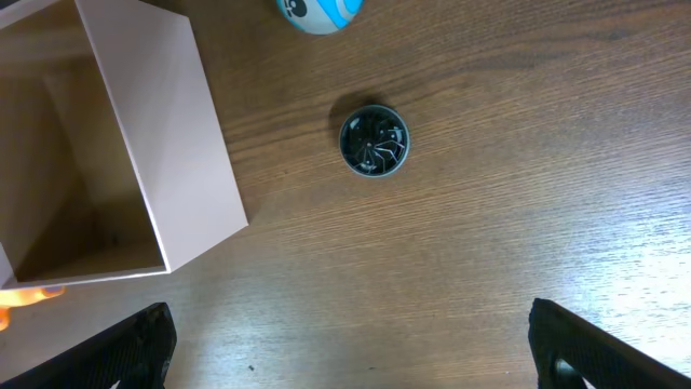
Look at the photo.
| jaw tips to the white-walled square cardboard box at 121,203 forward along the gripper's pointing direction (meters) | 0.253 |
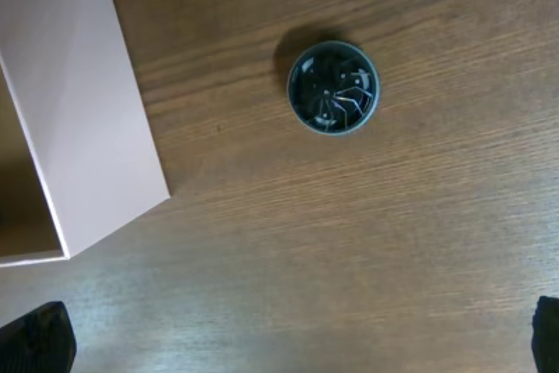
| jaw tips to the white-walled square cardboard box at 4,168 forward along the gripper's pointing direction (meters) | 0.254 |
